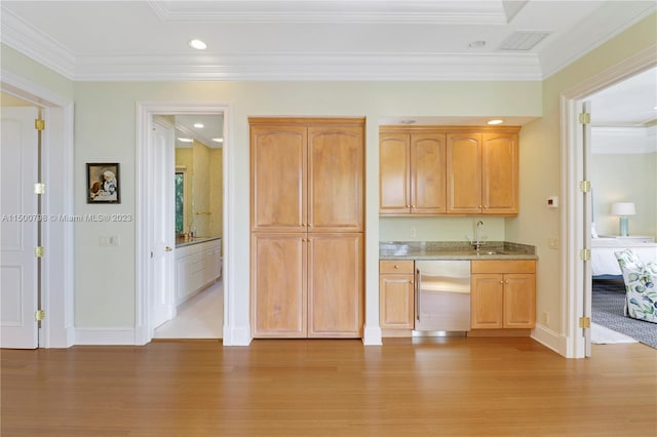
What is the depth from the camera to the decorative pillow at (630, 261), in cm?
421.5
